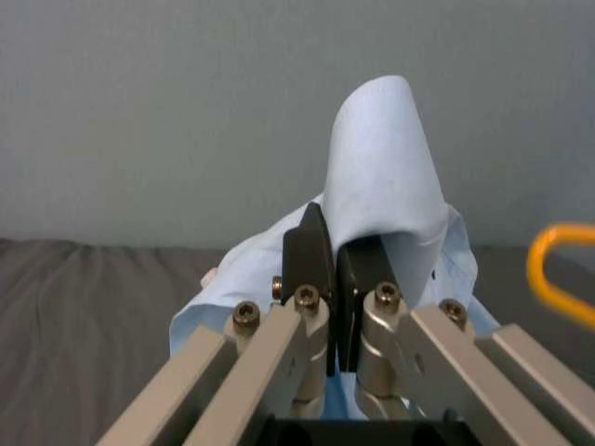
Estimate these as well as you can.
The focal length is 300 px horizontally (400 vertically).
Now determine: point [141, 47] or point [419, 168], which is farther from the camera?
point [141, 47]

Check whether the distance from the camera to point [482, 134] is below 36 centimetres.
no

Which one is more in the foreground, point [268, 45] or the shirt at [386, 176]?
the shirt at [386, 176]

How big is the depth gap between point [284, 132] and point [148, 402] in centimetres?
43.2 centimetres

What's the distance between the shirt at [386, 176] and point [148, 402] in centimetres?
9.2 centimetres

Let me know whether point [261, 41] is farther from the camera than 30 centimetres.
yes

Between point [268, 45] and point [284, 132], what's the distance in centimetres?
10.2 centimetres

